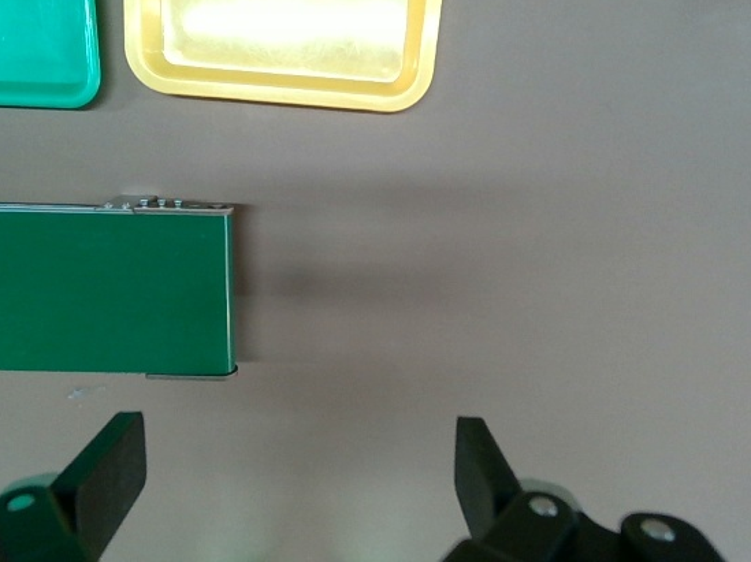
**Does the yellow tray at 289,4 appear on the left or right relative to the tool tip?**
left

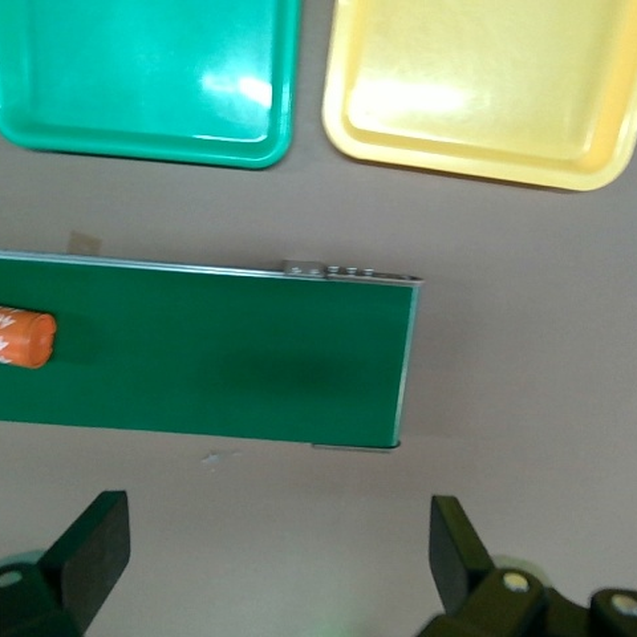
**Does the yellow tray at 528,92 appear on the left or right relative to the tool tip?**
right

